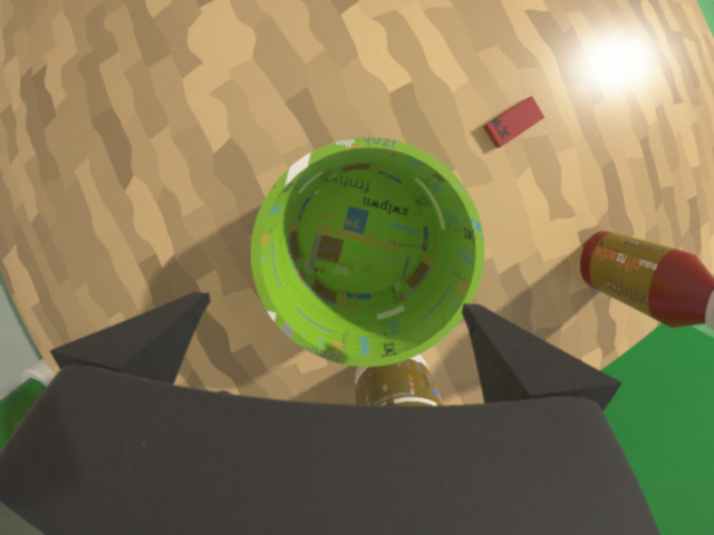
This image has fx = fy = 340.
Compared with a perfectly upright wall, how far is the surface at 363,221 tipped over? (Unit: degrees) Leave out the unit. 90
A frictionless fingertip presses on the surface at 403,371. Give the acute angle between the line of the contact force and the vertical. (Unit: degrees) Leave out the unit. 90
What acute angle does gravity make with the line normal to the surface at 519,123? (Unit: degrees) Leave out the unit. 0
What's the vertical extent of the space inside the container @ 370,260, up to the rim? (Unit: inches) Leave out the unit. 3.4
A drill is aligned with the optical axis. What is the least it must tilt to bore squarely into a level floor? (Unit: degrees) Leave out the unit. 14
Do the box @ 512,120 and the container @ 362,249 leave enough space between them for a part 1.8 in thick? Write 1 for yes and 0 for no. 1
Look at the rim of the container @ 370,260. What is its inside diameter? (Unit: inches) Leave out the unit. 4.0
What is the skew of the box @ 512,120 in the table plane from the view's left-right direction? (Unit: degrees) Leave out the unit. 35
